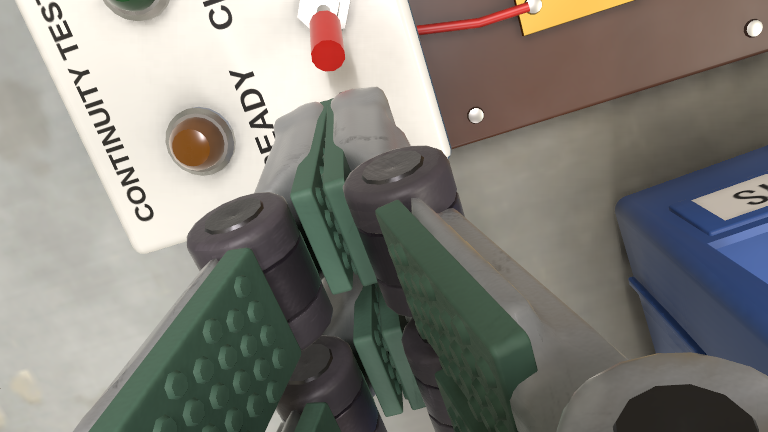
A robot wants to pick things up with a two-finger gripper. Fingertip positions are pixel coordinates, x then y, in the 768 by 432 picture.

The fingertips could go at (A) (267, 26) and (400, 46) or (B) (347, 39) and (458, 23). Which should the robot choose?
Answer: A

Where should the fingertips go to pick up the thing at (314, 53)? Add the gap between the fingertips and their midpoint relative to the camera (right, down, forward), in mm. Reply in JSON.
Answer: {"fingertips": [[279, 44], [388, 29]], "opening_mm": 31, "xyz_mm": [-14, -50, 168]}

